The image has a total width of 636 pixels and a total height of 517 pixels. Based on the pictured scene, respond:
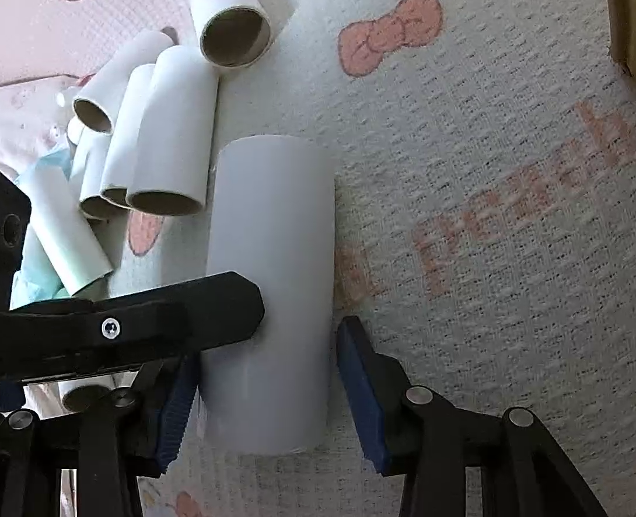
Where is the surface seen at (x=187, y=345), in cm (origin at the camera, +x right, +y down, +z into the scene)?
(-3.4, 2.4, 9.0)

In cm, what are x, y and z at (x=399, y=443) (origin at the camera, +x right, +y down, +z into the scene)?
(2.0, 4.3, 7.4)

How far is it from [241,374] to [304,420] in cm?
2.7

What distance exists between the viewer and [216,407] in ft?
0.36

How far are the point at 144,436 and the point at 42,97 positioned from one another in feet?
1.43

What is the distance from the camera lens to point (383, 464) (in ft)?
0.24

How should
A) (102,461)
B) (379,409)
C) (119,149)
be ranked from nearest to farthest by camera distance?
(102,461), (379,409), (119,149)

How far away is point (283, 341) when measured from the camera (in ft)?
0.38

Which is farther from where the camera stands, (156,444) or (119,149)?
(119,149)

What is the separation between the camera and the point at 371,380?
9.3cm

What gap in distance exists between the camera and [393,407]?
0.08 meters

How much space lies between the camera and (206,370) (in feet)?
0.37

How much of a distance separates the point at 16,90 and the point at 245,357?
46.1 centimetres

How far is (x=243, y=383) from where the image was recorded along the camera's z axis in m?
0.11

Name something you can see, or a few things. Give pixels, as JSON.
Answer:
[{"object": "green tube", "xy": [63, 225]}]

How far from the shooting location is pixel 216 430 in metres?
0.11

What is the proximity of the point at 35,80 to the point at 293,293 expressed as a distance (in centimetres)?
43.7
